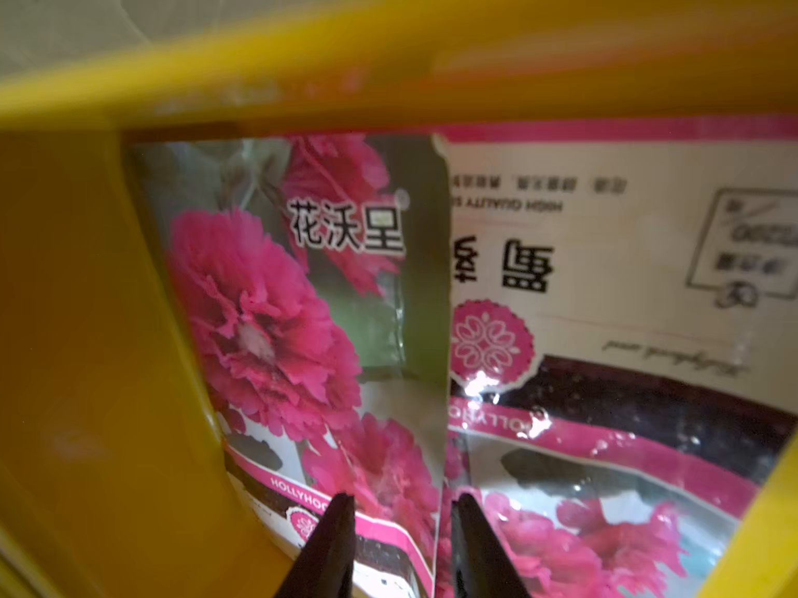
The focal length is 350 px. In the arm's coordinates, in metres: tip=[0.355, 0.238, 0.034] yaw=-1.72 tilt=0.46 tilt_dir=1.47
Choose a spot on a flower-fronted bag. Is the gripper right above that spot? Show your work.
Flower-fronted bag: pixel (265, 323)
Spot straight below the gripper: (411, 484)
Gap right in the picture: about -0.045 m
Gap up in the picture: about 0.041 m
Picture right, in the arm's axes = (cos(yaw), sin(yaw)) = (cos(-1.72), sin(-1.72)) = (-0.149, -0.989)
Picture up, in the arm's axes = (-sin(yaw), cos(yaw)) = (0.989, -0.149)
Move = gap right * picture right + gap up * picture up = -0.045 * (-0.149, -0.989) + 0.041 * (0.989, -0.149) = (0.047, 0.038) m
Goal = tip + move = (0.355, 0.238) + (0.047, 0.038) = (0.402, 0.276) m
Length of the move = sqrt(0.047^2 + 0.038^2) = 0.060 m
Lined up (within 0.02 m)? 0.060 >= 0.02, so no
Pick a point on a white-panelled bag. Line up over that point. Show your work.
White-panelled bag: pixel (615, 270)
Spot straight below the gripper: (411, 484)
Gap right in the picture: about 0.036 m
Gap up in the picture: about 0.064 m
Picture right, in the arm's axes = (cos(yaw), sin(yaw)) = (cos(-1.72), sin(-1.72)) = (-0.149, -0.989)
Picture up, in the arm's axes = (-sin(yaw), cos(yaw)) = (0.989, -0.149)
Move = gap right * picture right + gap up * picture up = 0.036 * (-0.149, -0.989) + 0.064 * (0.989, -0.149) = (0.058, -0.045) m
Goal = tip + move = (0.355, 0.238) + (0.058, -0.045) = (0.413, 0.193) m
Length of the move = sqrt(0.058^2 + (-0.045)^2) = 0.073 m
Lined up to begin with (within 0.02 m)? 0.073 >= 0.02, so no
